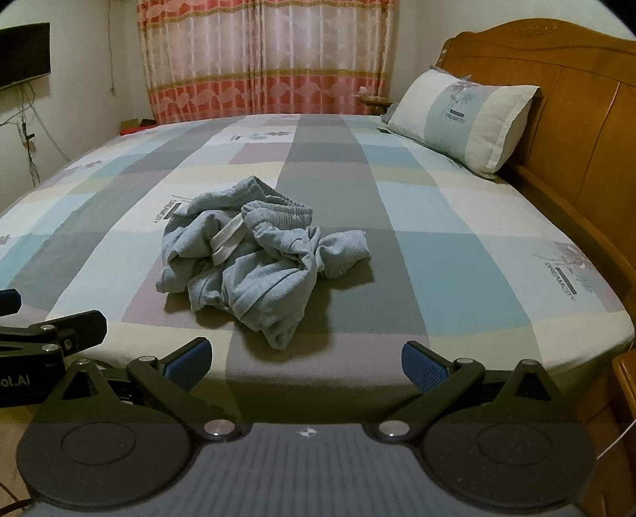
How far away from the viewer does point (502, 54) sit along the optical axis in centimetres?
76.2

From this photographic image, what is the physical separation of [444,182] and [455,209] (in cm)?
16.3

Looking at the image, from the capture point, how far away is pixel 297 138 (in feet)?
3.380

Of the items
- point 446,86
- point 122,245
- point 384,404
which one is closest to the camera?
point 384,404

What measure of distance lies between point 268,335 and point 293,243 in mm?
101

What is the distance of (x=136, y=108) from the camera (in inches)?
87.47

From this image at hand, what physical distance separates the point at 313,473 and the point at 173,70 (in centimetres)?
299.8

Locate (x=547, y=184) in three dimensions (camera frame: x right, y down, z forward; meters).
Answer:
(0.673, -0.253, 0.612)

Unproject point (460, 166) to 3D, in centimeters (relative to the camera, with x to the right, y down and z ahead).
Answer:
(49.5, -35.2, 84.3)

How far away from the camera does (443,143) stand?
2.887 ft

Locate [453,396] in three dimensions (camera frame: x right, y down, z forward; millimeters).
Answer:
(38, 32, 67)

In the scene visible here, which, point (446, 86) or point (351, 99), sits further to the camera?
point (351, 99)

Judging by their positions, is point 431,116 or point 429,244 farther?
point 431,116

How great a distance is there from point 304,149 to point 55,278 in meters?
0.795

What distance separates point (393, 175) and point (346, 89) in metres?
2.006

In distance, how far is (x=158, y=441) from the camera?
47mm

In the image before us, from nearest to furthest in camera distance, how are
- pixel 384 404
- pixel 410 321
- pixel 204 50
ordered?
1. pixel 384 404
2. pixel 410 321
3. pixel 204 50

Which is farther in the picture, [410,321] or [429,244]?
[429,244]

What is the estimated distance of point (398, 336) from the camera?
34.1 centimetres

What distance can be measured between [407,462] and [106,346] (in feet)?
1.317

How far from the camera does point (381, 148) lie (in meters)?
0.945

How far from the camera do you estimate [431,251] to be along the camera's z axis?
18.70 inches

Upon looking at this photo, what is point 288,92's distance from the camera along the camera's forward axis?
224.5 centimetres
